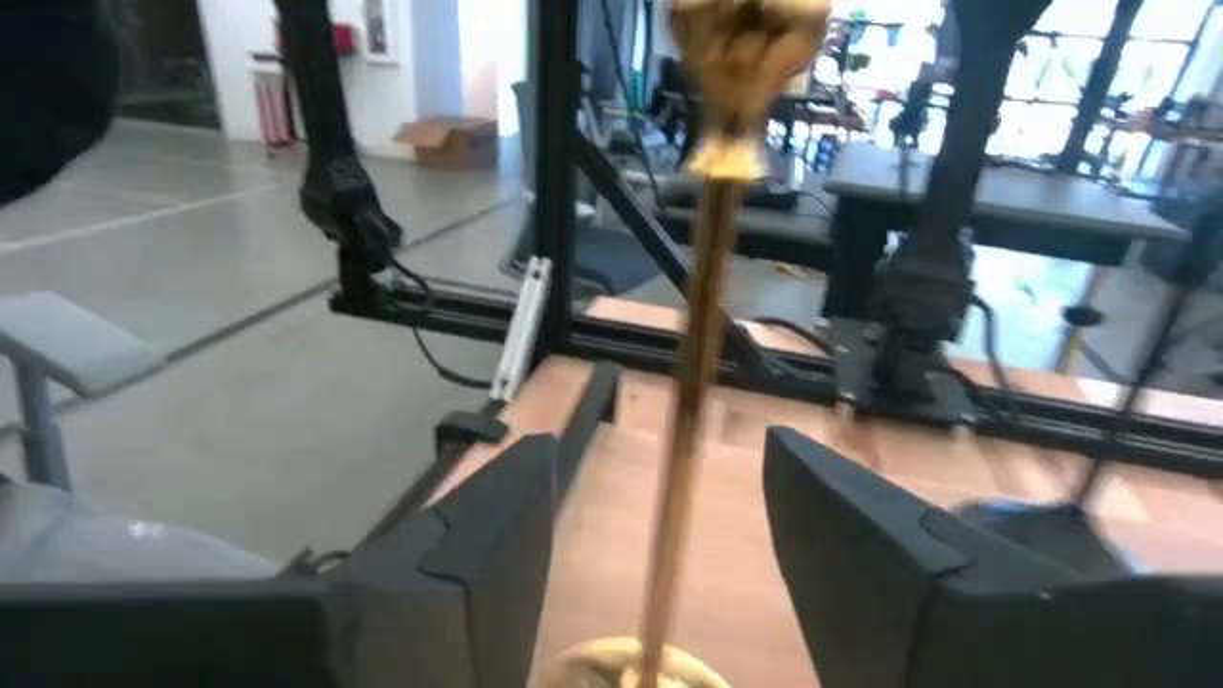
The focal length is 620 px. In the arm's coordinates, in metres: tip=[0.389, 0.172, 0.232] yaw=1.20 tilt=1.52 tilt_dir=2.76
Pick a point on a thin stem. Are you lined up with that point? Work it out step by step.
Thin stem: pixel (698, 287)
Spot straight below the gripper: (665, 451)
Gap right in the picture ≈ 0.002 m
Gap up in the picture ≈ 0.007 m
Picture right, in the arm's axes = (cos(yaw), sin(yaw)) = (cos(1.20), sin(1.20)) = (0.362, 0.932)
Picture up, in the arm's axes = (-sin(yaw), cos(yaw)) = (-0.932, 0.362)
Move = gap right × picture right + gap up × picture up = 0.002 × (0.362, 0.932) + 0.007 × (-0.932, 0.362) = (-0.006, 0.004) m
Target = tip + move = (0.389, 0.172) + (-0.006, 0.004) = (0.383, 0.176) m
Length of the move = √((-0.006)² + 0.004²) = 0.007 m
Lined up (within 0.02 m)? 0.007 < 0.02, so yes
